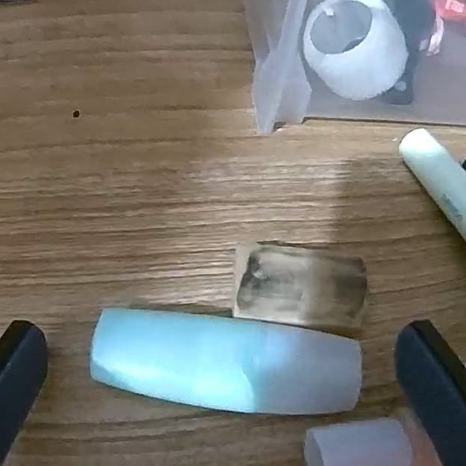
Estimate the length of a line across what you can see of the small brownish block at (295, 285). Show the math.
Real span ≈ 3.9 cm
Edges: (233, 275), (366, 297)
Apparent span = √((366 − 233)² + (297 − 275)²) = 135 px
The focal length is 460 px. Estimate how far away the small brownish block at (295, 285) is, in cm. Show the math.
Depth = focal length × real span / apparent span = 460 × 3.9 / 135 = 13.3 cm
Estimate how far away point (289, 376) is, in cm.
10.7
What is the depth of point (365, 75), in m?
0.16
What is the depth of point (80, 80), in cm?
18.1
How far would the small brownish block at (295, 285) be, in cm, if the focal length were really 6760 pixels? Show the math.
Depth = focal length × real span / apparent span = 6760 × 3.9 / 135 = 195.3 cm
